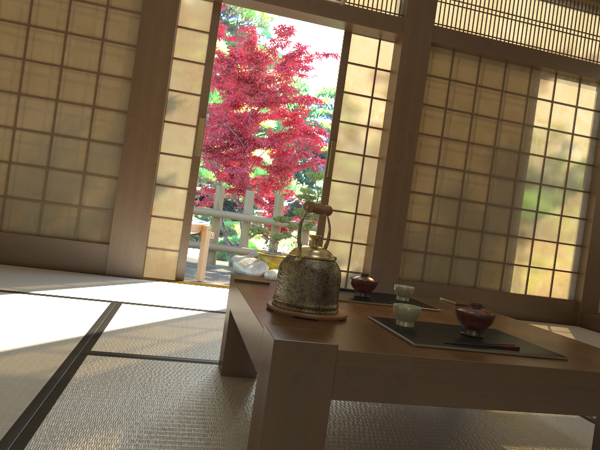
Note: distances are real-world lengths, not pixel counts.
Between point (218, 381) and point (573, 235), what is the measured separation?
13.5ft

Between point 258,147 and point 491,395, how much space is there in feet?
22.0

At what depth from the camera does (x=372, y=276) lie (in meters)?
4.27

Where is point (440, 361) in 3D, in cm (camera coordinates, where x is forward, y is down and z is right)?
(107, 28, 29)

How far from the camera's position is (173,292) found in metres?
3.46

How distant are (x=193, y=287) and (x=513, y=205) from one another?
2.88 metres

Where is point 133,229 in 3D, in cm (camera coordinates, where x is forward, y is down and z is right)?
(386, 3, -123)

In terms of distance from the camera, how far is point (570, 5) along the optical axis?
15.4 ft

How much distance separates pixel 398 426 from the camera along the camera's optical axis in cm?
159

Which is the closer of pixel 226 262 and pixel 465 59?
pixel 465 59

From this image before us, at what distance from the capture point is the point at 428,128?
14.6 feet

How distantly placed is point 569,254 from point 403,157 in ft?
6.17

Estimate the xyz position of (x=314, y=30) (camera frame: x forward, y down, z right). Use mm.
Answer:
(10615, -3968, 293)

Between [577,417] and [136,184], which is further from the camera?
[136,184]

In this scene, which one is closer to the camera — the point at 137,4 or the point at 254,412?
the point at 254,412

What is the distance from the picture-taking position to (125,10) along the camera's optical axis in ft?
12.7

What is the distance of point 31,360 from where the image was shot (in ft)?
5.68

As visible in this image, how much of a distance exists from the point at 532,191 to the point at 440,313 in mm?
3385

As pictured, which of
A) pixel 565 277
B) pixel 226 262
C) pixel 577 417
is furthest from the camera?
pixel 226 262

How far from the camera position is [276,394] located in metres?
1.00

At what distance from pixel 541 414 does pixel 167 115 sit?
3.30 metres

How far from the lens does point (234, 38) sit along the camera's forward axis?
761 cm

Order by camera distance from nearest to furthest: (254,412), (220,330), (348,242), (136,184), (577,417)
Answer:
(254,412), (577,417), (220,330), (136,184), (348,242)
